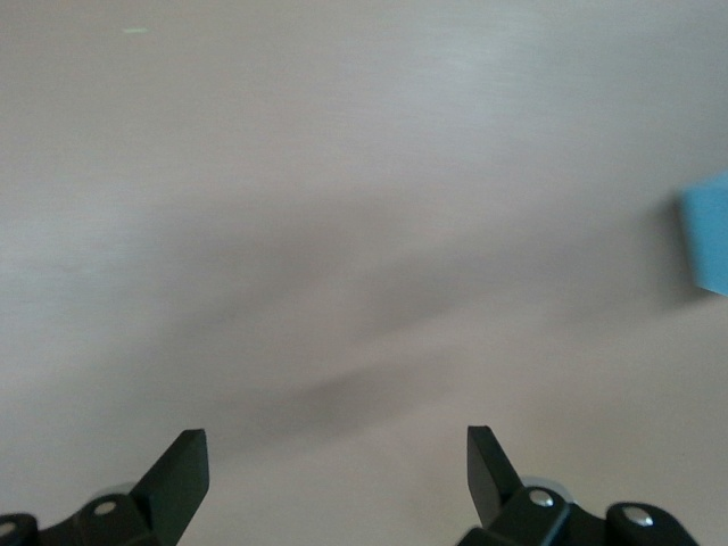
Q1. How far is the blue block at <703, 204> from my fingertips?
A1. 202 millimeters

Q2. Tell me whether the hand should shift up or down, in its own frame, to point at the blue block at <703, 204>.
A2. up

